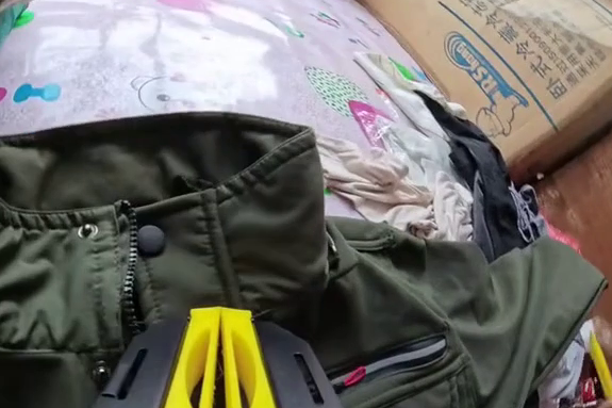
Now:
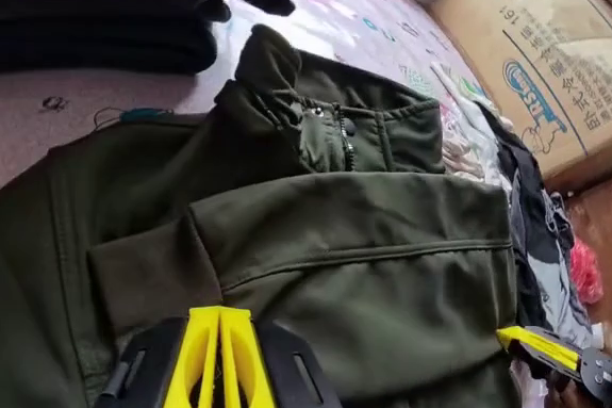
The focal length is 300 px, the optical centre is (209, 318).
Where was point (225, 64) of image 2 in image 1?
hidden
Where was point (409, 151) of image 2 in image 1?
[266, 247]
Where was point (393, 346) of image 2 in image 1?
out of view
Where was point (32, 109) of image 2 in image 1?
out of view
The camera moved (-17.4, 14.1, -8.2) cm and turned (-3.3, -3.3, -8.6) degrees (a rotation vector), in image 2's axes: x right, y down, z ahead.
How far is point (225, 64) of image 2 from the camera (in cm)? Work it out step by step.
Match in image 1: hidden, so can't triangulate
Depth: about 29.7 cm
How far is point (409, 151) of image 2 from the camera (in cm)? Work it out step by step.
Match in image 1: (266, 247)
Lens distortion: too large to triangulate
Depth: about 26.8 cm
